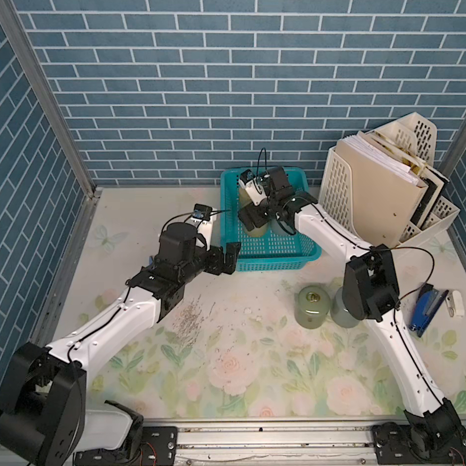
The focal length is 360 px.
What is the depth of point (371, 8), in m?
0.847
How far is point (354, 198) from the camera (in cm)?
95.7
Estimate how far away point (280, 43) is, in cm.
90.3
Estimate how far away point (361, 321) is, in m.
0.683
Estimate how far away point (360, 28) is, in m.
0.878
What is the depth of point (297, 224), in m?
0.798
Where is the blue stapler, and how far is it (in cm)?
(430, 299), 95.4 cm
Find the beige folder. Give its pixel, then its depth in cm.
(387, 203), 85.2 cm
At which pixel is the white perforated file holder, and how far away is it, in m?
(415, 131), 1.081 m
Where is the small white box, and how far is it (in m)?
(457, 307), 0.934 m
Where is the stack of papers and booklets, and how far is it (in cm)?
(384, 153), 88.6 cm
